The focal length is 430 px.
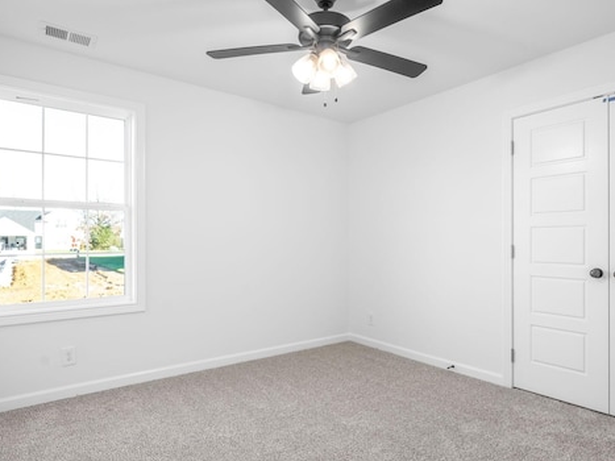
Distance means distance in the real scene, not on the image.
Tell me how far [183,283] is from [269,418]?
59.3 inches

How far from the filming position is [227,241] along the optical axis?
161 inches

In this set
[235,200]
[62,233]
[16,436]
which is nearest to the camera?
[16,436]

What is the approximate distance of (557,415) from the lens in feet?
9.10

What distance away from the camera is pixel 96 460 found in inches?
91.9

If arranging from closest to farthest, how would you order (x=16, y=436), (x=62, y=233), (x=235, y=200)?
(x=16, y=436) < (x=62, y=233) < (x=235, y=200)

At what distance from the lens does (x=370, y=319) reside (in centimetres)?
466

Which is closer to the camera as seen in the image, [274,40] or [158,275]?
[274,40]

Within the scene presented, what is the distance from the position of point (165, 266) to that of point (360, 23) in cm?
253

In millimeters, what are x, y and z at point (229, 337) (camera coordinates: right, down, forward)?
(-719, 1006, 4057)

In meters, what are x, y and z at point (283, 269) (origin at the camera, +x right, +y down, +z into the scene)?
(-0.24, 0.40, 4.46)

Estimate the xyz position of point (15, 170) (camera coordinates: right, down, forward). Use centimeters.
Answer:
(-209, -43, 322)

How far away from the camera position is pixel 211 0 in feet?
8.37

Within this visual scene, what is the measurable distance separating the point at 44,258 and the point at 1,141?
2.86 feet

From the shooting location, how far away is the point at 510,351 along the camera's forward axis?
3342 mm

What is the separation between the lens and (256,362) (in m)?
4.07

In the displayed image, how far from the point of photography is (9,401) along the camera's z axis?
9.91 feet

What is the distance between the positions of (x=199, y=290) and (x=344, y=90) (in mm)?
2223

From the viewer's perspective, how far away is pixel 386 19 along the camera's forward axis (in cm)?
209

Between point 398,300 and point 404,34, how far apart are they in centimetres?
252

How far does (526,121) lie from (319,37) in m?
1.90

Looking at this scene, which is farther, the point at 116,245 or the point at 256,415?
the point at 116,245

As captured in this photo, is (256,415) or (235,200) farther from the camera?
(235,200)
